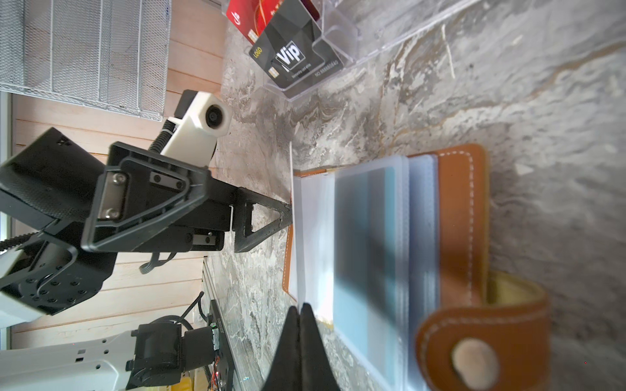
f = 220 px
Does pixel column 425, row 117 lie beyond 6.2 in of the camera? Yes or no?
no
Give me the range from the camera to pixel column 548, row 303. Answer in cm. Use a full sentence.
The distance between the lens and pixel column 548, row 303 is 6.5 cm.
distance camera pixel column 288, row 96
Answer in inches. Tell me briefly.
Pixel column 288, row 96 is at a depth of 8.7 in.
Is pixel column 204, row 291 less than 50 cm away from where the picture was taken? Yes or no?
no
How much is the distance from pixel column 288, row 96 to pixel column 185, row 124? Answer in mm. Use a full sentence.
The actual distance between pixel column 288, row 96 and pixel column 185, row 124 is close to 101 mm.
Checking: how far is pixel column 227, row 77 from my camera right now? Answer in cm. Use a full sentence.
The camera is separated from pixel column 227, row 77 by 53.8 cm.
